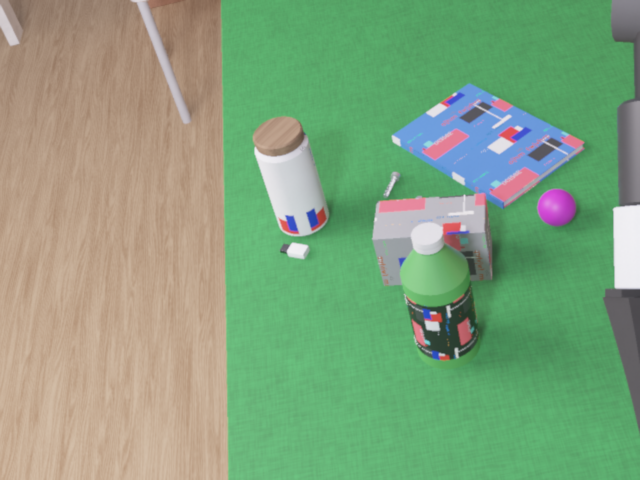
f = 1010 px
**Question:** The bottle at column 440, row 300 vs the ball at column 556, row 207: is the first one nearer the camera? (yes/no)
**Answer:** Yes

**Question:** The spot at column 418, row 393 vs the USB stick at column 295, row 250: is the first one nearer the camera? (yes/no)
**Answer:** Yes

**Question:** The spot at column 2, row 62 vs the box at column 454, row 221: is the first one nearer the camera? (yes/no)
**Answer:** No

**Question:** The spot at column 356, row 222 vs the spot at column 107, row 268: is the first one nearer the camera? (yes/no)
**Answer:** Yes

